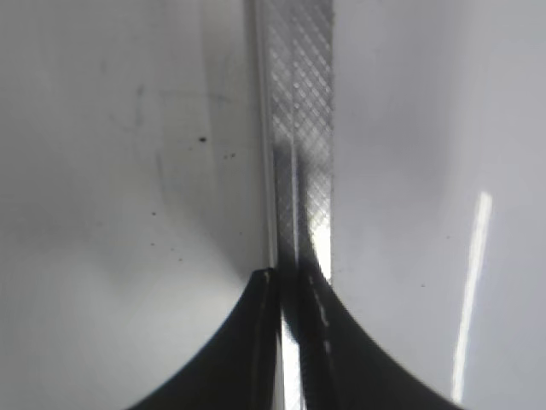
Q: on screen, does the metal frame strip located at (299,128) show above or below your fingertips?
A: above
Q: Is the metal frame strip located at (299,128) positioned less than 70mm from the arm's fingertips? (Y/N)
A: Y
